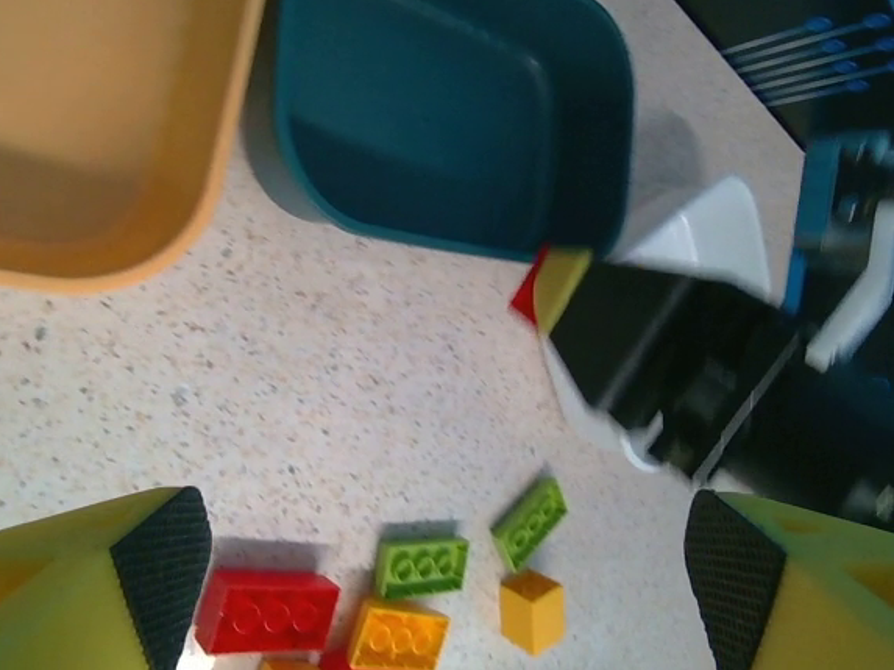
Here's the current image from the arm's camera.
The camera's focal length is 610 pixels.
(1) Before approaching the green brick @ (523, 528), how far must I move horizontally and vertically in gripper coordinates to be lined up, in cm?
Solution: To center the green brick @ (523, 528) on the tool axis, the gripper moves 5.4 cm to the right and 26.2 cm down.
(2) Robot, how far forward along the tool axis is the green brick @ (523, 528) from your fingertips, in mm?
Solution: Projected onto the approach axis, the distance from the fingertips to the green brick @ (523, 528) comes to 236 mm.
